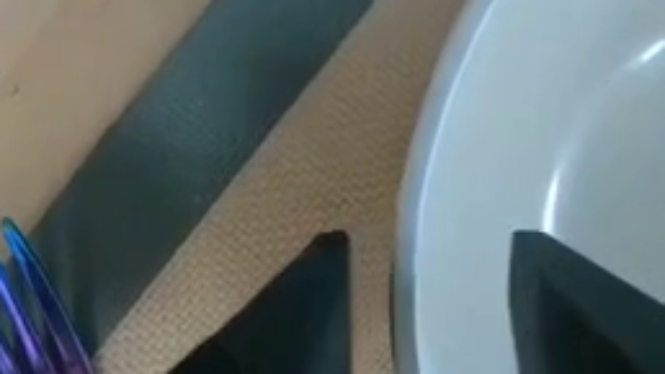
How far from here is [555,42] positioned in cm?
13.1

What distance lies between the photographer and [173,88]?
169 millimetres

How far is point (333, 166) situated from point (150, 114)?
0.038 meters

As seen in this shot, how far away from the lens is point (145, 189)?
17.2 cm

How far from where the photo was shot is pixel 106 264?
174mm

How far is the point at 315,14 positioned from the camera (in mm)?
167

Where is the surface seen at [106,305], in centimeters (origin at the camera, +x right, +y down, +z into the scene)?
(-4.6, 2.4, 17.5)

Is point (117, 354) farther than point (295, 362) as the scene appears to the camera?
Yes

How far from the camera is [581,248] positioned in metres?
0.160

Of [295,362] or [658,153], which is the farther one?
[658,153]

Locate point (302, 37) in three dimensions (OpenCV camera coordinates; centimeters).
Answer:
(-0.6, -3.0, 16.8)

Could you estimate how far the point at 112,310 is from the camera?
17.5 centimetres

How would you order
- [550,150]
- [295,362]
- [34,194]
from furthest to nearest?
[34,194] → [550,150] → [295,362]

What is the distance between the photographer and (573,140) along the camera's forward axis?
152 mm

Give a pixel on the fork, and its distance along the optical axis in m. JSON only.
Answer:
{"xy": [3, 331], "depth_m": 0.170}

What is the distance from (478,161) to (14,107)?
0.096 meters

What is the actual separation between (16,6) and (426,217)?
0.340 ft
